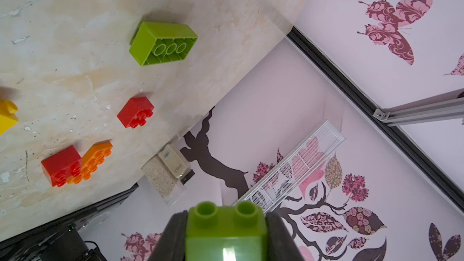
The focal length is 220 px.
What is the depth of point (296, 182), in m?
0.74
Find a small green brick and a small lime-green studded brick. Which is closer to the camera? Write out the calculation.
Small green brick: at (225, 231), depth ≈ 8.2 cm
Small lime-green studded brick: at (162, 43), depth ≈ 20.3 cm
Comparison: 8.2 < 20.3
Answer: small green brick
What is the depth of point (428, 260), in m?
0.70
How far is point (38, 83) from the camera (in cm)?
16.1
